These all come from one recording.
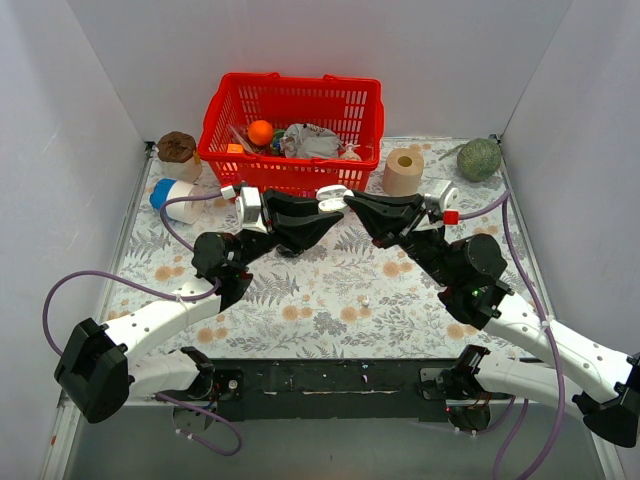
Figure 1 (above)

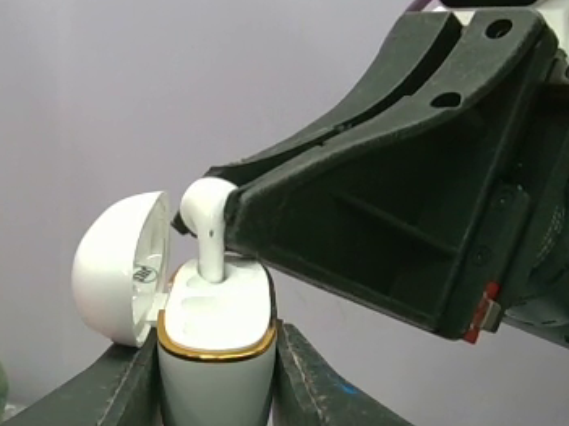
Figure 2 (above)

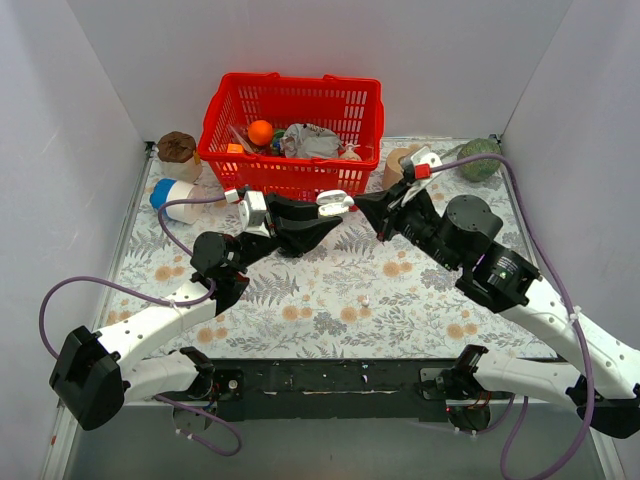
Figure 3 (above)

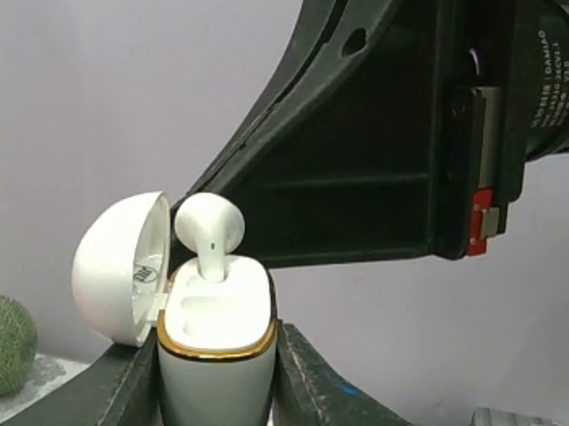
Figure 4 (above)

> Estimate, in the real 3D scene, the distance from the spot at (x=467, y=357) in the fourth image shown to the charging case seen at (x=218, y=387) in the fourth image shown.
About 70.1 centimeters, straight-line.
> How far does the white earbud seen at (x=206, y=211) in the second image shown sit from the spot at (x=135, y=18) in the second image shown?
It's about 62.1 centimeters.
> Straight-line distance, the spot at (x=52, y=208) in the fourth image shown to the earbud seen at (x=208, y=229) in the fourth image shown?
They're about 72.0 centimeters apart.
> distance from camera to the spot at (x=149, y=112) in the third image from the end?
Estimated at 73.0 centimeters.
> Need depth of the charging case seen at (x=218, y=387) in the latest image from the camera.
Looks like 11.1 centimeters.
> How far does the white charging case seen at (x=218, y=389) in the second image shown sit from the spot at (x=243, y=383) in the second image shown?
That's roughly 0.5 centimeters.
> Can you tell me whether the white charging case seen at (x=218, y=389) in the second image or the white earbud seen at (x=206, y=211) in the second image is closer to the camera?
Going with the white charging case.
